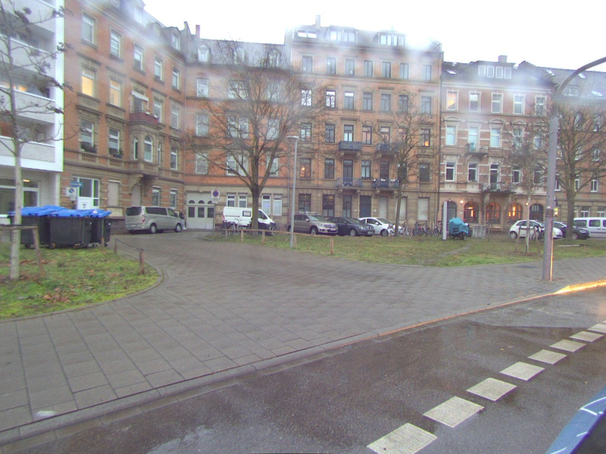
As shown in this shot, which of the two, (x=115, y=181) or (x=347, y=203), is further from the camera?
(x=347, y=203)

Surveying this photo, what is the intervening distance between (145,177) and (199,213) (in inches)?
279

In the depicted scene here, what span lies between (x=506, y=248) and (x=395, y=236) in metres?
6.59

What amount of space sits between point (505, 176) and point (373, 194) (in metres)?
15.0

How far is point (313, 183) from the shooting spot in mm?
38266

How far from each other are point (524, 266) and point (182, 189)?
31.0 metres

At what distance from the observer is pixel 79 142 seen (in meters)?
29.2

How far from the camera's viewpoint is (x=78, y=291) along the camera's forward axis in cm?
654

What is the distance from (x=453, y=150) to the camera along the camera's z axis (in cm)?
4033

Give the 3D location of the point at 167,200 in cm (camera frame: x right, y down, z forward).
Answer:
(-1251, -237, 3417)

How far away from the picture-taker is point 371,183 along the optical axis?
129ft

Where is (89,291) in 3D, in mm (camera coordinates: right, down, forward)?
(-3919, 1132, 6796)

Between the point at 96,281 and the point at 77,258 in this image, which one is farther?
the point at 77,258

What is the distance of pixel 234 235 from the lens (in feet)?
78.1

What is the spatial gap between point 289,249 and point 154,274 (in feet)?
23.6

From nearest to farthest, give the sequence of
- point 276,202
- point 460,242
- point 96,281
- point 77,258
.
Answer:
point 96,281 → point 77,258 → point 460,242 → point 276,202

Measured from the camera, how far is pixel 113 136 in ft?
92.8

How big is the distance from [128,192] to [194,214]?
8119 mm

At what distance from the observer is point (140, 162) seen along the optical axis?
29.2 meters

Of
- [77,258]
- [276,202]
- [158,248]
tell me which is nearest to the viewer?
[77,258]

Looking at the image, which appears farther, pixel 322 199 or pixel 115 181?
pixel 322 199

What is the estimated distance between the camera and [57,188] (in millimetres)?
23834

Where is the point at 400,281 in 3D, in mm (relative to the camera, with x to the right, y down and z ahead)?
(2227, 1206, 8748)
